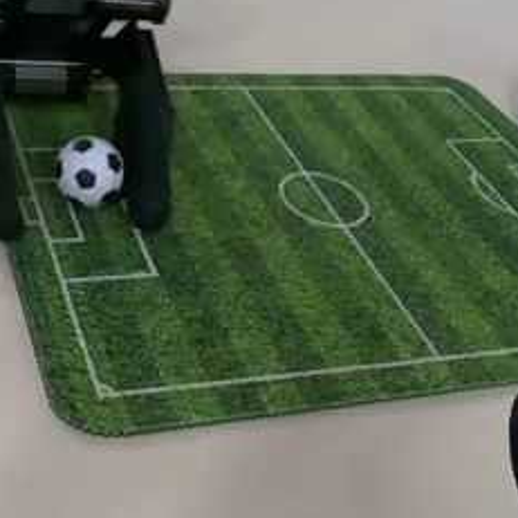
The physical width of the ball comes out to 0.020 m.
